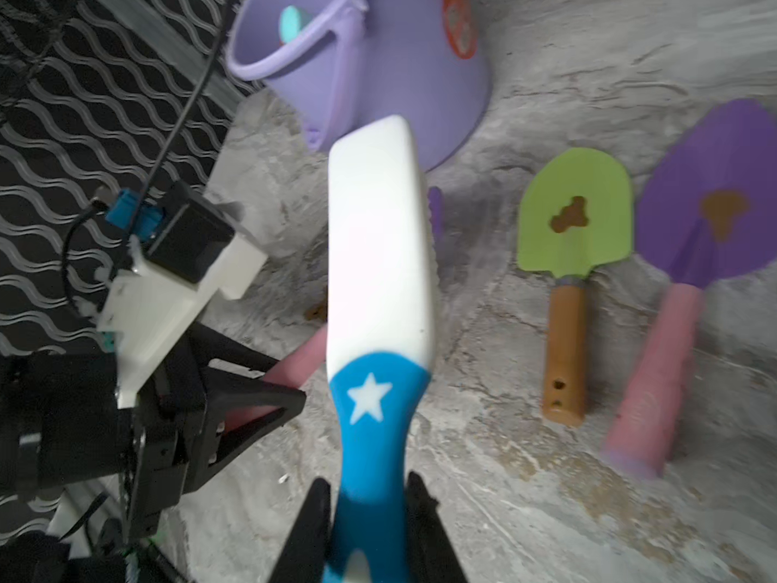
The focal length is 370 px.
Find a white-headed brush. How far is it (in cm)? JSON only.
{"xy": [378, 227], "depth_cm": 11.7}
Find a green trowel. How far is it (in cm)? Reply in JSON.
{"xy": [576, 208], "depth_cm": 27.1}
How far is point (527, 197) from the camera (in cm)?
29.7
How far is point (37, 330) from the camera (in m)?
0.581
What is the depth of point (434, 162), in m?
0.363
